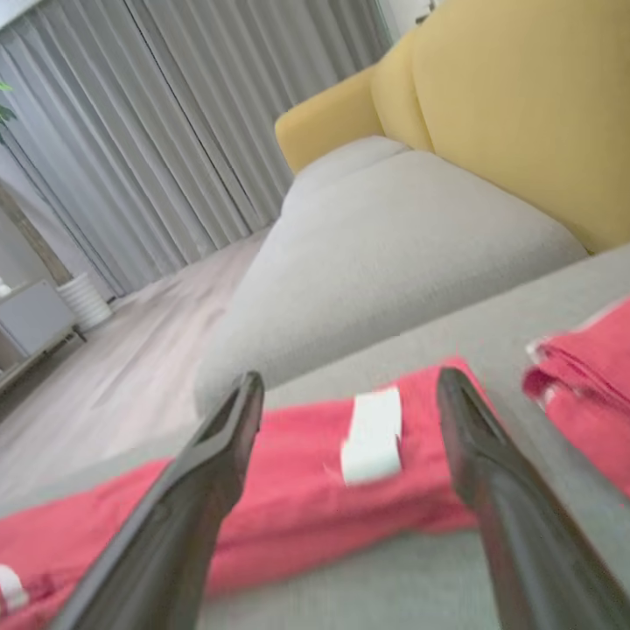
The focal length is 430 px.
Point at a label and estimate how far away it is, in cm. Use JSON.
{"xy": [369, 429], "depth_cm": 21.0}
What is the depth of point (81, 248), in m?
3.629
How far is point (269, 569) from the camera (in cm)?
19.8
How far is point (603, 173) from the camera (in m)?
0.489
